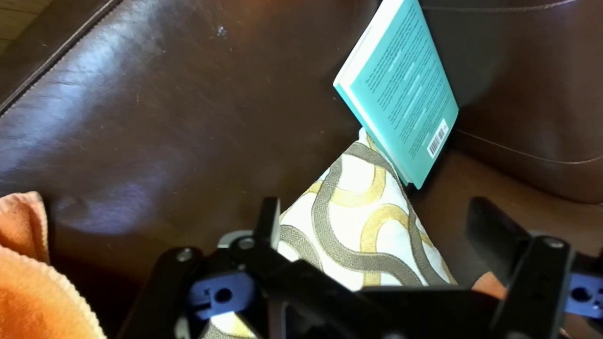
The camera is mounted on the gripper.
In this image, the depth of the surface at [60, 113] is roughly 12.2 in.
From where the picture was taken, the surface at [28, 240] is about 12.8 in away.
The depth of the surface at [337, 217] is 15.5 in.
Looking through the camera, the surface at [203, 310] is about 4.4 in away.
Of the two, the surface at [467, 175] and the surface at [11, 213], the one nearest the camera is the surface at [11, 213].
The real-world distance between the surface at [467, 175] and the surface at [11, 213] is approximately 26.5 in.
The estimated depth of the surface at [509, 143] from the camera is 21.3 in.
